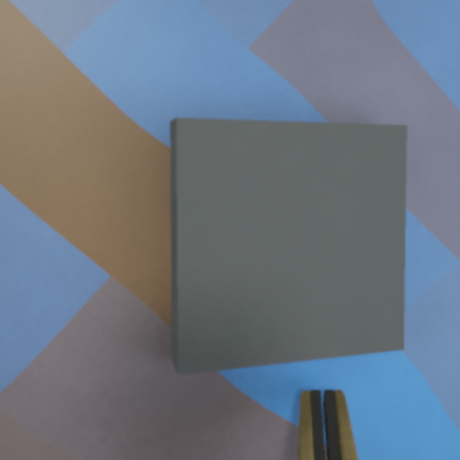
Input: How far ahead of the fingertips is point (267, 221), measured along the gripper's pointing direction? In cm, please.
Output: 1.6
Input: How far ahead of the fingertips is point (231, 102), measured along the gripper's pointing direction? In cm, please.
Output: 3.7
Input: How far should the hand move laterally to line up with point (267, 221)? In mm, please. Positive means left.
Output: +11
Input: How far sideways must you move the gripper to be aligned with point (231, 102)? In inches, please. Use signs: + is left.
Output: +0.7
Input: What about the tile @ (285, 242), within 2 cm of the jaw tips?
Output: nope
